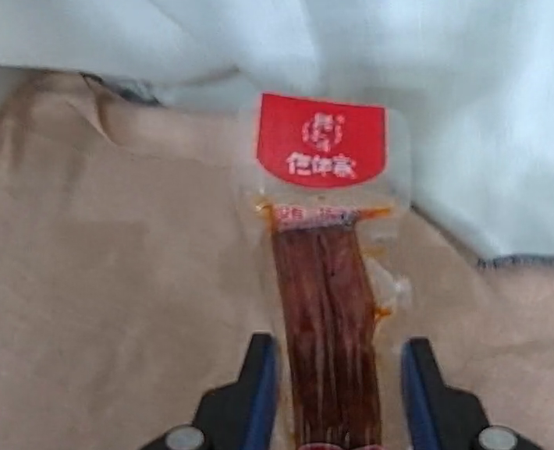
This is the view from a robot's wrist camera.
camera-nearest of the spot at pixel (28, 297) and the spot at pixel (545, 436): spot at pixel (545, 436)
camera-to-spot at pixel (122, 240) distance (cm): 32.8
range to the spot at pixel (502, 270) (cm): 25.3
